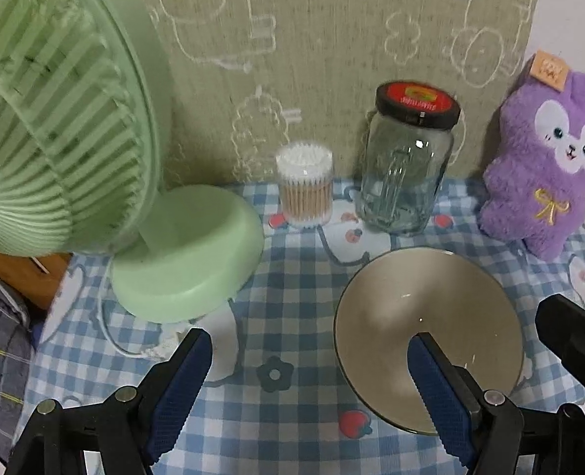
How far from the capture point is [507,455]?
43 millimetres

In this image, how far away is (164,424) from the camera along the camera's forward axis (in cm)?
6.7

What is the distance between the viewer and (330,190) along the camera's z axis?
29.1cm

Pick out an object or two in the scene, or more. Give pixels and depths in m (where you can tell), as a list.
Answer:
- glass jar [406,164]
- checked tablecloth [285,460]: 0.172 m

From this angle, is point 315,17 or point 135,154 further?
point 315,17

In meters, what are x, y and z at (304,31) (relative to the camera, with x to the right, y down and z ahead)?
(0.009, -0.188, 0.231)

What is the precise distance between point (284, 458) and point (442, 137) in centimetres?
27.1

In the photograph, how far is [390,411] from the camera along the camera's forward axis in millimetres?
135

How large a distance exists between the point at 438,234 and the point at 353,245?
0.09 meters

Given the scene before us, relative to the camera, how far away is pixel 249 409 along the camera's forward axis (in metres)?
0.20

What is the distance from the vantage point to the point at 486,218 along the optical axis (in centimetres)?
28.2

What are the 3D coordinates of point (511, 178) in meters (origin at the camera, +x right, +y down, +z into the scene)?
(0.219, -0.063, 0.244)

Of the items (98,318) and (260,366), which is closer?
(260,366)

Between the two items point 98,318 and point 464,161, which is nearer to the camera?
point 98,318

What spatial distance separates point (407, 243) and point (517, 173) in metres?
0.14

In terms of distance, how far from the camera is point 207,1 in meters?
0.20

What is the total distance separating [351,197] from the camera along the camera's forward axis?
338mm

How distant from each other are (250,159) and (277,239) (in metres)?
0.11
